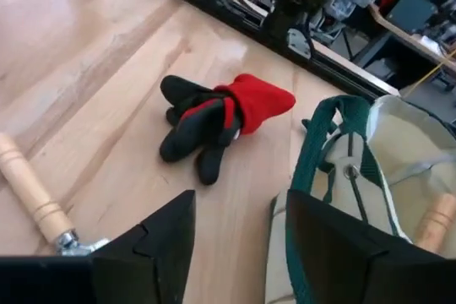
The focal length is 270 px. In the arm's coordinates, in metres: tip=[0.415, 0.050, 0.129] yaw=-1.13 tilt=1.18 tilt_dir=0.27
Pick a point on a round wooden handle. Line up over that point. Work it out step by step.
Round wooden handle: at (27, 198)
Where the gripper would land: (158, 297)
Gap right in the picture ≈ -0.104 m
Gap up in the picture ≈ 0.047 m
Picture right, in the arm's axes = (cos(yaw), sin(yaw)) = (cos(-1.13), sin(-1.13)) = (0.427, -0.904)
Picture up, in the arm's axes = (-sin(yaw), cos(yaw)) = (0.904, 0.427)
Move = gap right × picture right + gap up × picture up = -0.104 × (0.427, -0.904) + 0.047 × (0.904, 0.427) = (-0.002, 0.114) m
Goal = tip + move = (0.415, 0.050) + (-0.002, 0.114) = (0.413, 0.164) m
Distance to move = √((-0.002)² + 0.114²) = 0.114 m
Lined up before the move (within 0.02 m)? 0.114 ≥ 0.02, so no
